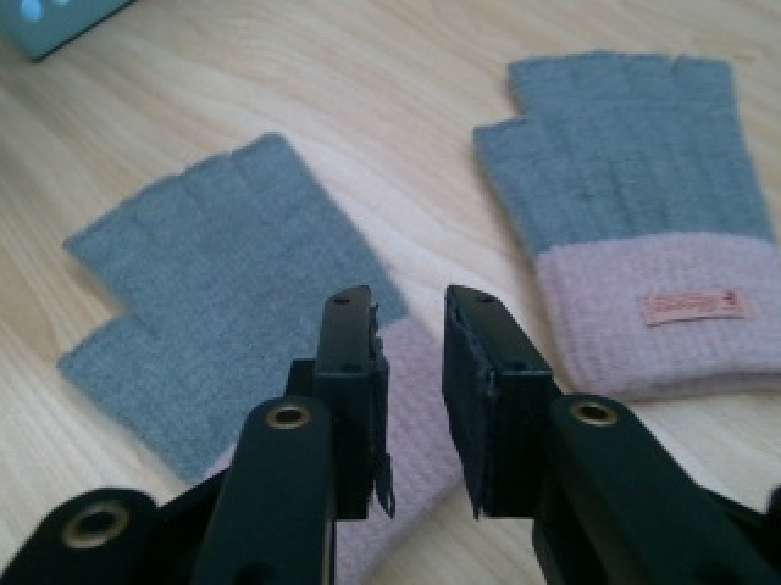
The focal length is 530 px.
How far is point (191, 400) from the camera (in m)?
0.17
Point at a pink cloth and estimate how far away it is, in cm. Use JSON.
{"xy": [635, 357], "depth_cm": 16.0}
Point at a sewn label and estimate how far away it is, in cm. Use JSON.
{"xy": [718, 303], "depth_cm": 16.5}
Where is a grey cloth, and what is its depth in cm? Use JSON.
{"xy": [225, 249], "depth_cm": 19.0}
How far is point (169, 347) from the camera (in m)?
0.17
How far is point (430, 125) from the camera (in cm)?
22.6
